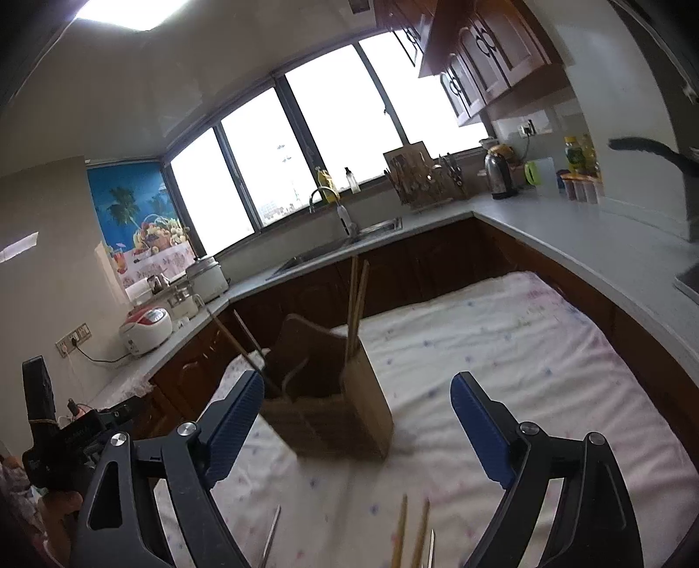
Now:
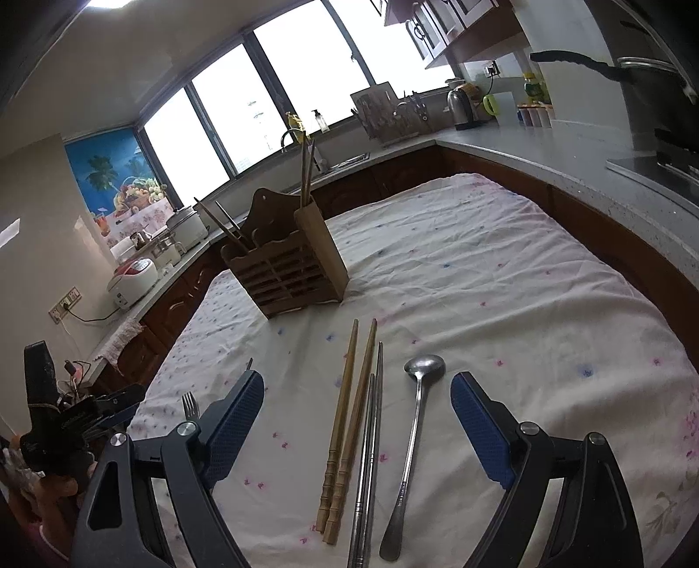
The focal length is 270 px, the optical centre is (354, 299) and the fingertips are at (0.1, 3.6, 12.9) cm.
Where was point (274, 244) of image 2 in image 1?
[311, 404]
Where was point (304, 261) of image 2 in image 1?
[347, 423]
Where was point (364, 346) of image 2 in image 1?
[415, 534]
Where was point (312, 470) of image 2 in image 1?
out of view
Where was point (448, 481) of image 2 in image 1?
out of view
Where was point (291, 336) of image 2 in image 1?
[327, 494]
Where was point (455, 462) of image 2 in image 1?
out of view
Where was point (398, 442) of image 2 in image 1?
out of view
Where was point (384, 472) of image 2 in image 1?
out of view
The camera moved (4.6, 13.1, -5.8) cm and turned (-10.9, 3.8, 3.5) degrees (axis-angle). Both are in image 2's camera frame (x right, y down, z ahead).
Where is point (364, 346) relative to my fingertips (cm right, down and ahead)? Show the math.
Match in image 1: (415, 534)
Lens distortion: too large to triangulate
Depth ~ 28.2 cm
Right of the camera = (x - centre x) * depth / focal length = (364 - 354) * 28.2 / 270 = 1.0 cm
Down from the camera = (y - centre y) * depth / focal length = (346 - 299) * 28.2 / 270 = 4.9 cm
From the fingertips = (right, down, depth) - fingertips = (1.0, 4.9, 28.2) - (0.1, 3.6, 12.9) = (0.9, 1.3, 15.3) cm
Between the fingers? no
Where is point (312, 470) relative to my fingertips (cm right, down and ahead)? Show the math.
Match in image 1: out of view, so can't triangulate
Depth ~ 18.6 cm
Right of the camera ~ -3.5 cm
Down from the camera ~ 14.0 cm
From the fingertips = (right, down, depth) - fingertips = (-3.5, 14.0, 18.6) - (0.1, 3.6, 12.9) = (-3.6, 10.4, 5.7) cm
Between the fingers? no
